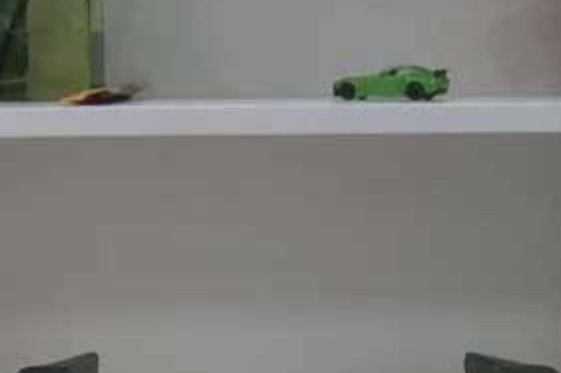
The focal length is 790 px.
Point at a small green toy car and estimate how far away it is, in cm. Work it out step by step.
Pixel: (414, 82)
Endpoints: (334, 83), (448, 83)
Size in pixels = 448 - 334 = 114 px
True size ≈ 8.0 cm
Distance = focal length * true size / size in pixels = 790 * 8.0 / 114 = 55.4 cm
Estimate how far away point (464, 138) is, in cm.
72.1
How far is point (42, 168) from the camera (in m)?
0.72
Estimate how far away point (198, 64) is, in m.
0.71
